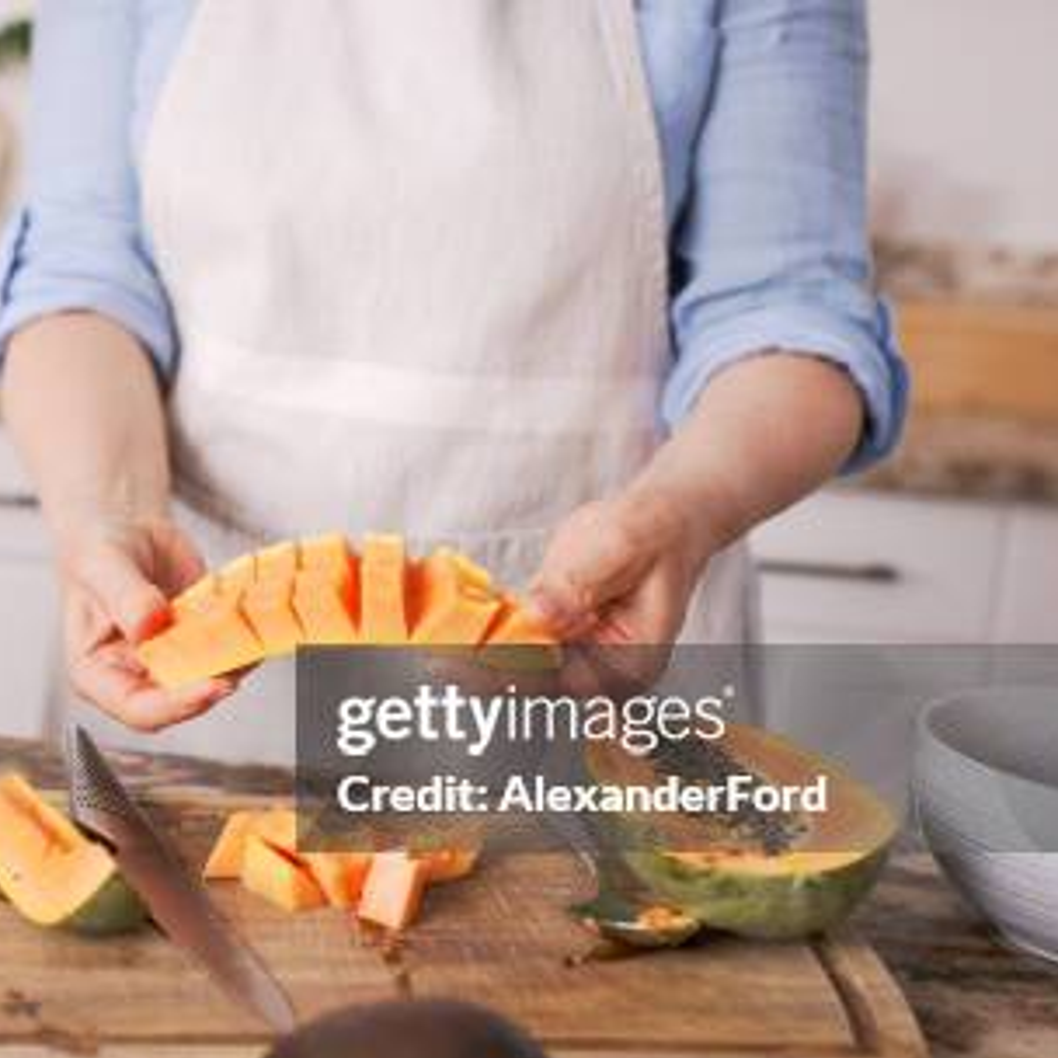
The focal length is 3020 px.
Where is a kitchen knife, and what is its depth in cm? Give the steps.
Pixel: (168, 882)
Opposite edges: (60, 743), (283, 1028)
Size in pixels = √((283 - 60)² + (1028 - 743)²) = 362 px
Actual size ≈ 14.3 cm
Depth = focal length · actual size / size in pixels = 3020 · 14.3 / 362 = 119.3 cm
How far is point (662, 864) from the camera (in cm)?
116.8
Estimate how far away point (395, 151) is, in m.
1.530
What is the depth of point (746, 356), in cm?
146.0
